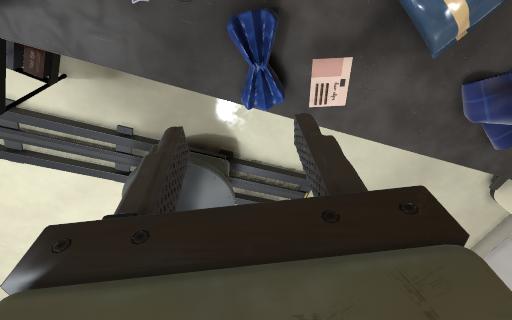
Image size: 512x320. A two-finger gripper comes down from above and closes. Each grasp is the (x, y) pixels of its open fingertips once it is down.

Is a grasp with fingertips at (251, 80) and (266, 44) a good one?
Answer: No

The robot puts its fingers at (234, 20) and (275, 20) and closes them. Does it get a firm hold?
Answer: No

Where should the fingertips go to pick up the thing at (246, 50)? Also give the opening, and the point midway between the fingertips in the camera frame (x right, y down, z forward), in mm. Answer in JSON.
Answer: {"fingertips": [[235, 66], [281, 57]], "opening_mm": 50, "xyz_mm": [2, -104, 288]}

